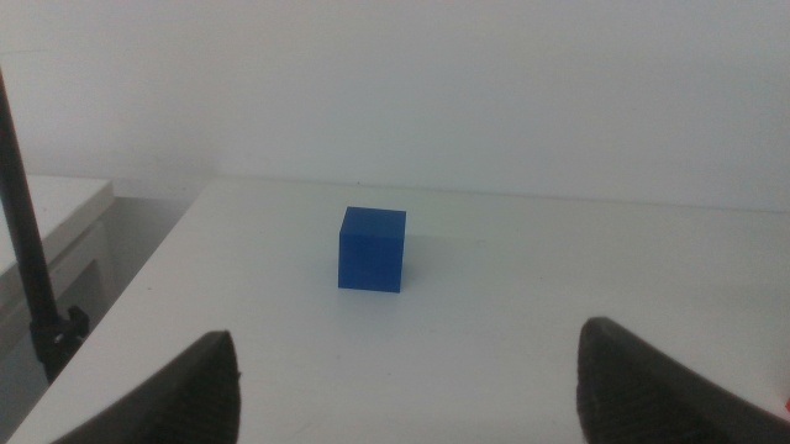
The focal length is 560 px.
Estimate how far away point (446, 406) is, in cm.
35.2
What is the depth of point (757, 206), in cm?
64.0
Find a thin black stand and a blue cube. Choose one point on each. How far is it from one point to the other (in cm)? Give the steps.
Thin black stand: at (31, 271), depth ≈ 43.7 cm
Blue cube: at (372, 248), depth ≈ 44.1 cm
Offset in the image plane ≈ 26.5 cm
Depth offset = 44.1 − 43.7 = 0.4 cm
Straight-line distance = √(offset in the image plane² + depth offset²) = √(26.5² + 0.4²) = 26.5 cm
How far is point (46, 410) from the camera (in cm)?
32.9
